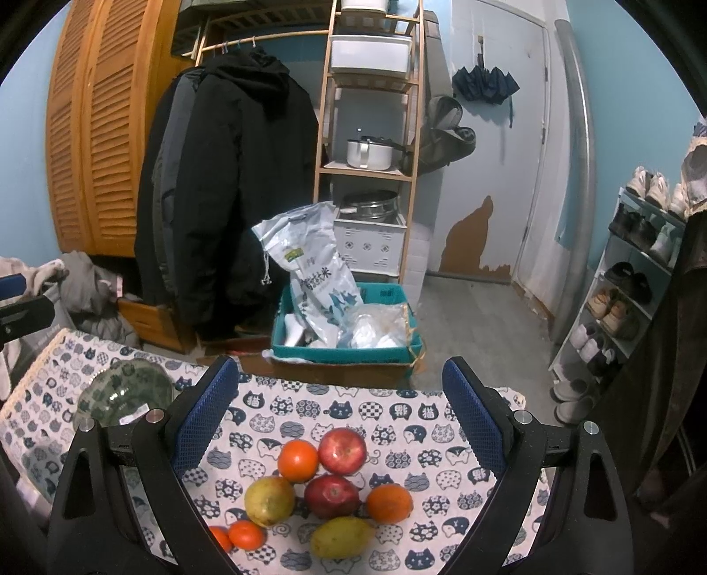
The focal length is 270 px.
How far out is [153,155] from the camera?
55.7cm

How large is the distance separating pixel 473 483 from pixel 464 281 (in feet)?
5.154

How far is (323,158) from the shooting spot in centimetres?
79.3

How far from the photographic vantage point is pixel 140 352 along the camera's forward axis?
0.477 meters

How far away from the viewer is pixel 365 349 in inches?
23.52

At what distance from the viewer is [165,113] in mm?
530

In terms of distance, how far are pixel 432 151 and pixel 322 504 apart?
0.905 meters

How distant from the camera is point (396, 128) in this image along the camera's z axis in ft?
3.024

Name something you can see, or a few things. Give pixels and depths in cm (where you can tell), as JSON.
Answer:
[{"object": "teal tray", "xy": [344, 354], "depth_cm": 60.1}, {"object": "cat-print tablecloth", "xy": [397, 420], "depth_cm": 41.6}, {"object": "yellow-green pear", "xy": [270, 499], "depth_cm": 24.5}, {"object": "yellow lemon-like fruit", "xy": [339, 537]}, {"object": "shoe rack", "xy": [637, 282]}]

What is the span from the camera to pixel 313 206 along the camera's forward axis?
64.8cm

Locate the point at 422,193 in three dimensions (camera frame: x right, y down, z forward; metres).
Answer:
(0.327, -0.378, 1.037)

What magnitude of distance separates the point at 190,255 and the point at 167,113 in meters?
0.430

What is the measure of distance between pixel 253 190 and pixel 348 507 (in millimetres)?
667

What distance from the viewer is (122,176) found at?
60.9cm

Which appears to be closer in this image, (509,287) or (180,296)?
(180,296)

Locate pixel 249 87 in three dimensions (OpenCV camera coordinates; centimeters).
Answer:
(-24.5, -52.8, 55.5)

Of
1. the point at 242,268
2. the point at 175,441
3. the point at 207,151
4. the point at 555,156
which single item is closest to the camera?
the point at 175,441

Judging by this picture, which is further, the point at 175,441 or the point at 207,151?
the point at 207,151
